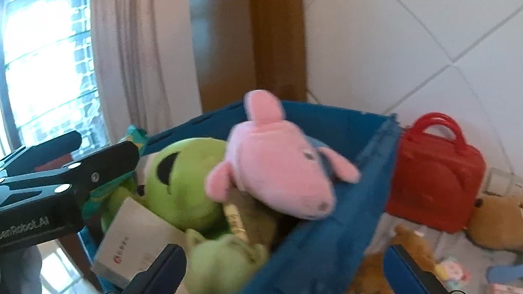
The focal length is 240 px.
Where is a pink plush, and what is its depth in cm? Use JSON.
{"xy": [271, 161], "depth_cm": 18.7}
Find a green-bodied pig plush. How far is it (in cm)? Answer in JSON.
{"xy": [174, 195], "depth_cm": 19.8}
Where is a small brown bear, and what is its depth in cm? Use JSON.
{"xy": [370, 283], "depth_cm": 37.2}
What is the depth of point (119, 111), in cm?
95.1
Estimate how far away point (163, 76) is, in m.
1.187
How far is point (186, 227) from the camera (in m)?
0.206
